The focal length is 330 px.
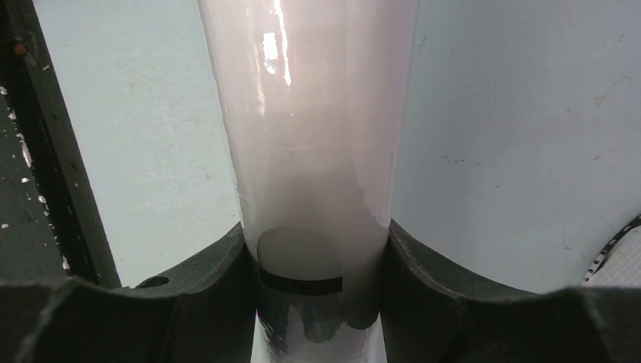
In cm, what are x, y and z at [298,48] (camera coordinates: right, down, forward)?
(-0.5, -2.9, 7.0)

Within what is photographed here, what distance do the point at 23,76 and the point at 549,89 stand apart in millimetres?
421

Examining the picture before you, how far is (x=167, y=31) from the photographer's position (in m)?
0.24

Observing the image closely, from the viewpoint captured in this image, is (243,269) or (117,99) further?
(117,99)

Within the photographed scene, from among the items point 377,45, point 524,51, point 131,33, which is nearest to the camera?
point 377,45

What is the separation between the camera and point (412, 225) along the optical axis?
285 mm

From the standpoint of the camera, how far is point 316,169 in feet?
0.27

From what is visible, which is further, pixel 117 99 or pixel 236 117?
pixel 117 99

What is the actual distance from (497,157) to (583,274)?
0.504 feet

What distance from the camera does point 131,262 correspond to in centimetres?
25.9

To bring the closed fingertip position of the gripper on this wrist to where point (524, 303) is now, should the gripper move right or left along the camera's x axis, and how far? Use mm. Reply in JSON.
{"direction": "right", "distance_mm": 22}

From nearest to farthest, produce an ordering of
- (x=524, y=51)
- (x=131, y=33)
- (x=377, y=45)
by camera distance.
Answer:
(x=377, y=45)
(x=131, y=33)
(x=524, y=51)

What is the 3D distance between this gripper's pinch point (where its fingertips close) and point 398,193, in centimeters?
14.6

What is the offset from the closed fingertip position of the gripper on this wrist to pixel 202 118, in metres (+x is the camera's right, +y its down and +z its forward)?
(-0.091, -0.066, 0.101)

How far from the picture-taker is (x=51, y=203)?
0.25 metres

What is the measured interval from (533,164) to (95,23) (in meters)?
0.37

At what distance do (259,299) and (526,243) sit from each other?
12.37 inches

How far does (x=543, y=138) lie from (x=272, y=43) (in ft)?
0.99

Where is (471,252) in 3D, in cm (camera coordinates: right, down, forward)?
(13.5, 6.5, 29.6)

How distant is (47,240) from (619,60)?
0.50 meters

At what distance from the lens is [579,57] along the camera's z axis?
0.28 metres

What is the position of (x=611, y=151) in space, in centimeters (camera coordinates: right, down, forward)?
(26.7, -2.8, 29.9)

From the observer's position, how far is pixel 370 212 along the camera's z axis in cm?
9.5

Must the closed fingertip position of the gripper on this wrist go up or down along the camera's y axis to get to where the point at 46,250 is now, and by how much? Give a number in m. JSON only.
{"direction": "down", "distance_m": 0.036}

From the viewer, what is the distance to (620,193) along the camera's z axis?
30.6 centimetres

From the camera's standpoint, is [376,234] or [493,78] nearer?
[376,234]

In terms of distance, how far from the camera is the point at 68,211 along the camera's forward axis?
0.825ft
